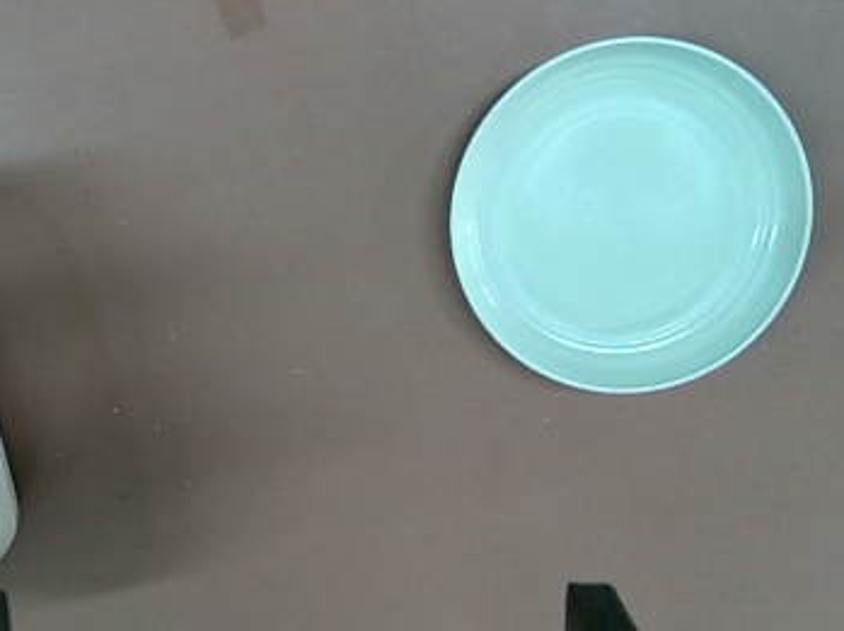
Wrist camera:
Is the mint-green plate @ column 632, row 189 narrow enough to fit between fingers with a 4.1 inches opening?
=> No.
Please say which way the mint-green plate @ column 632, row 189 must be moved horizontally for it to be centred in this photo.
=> Left.
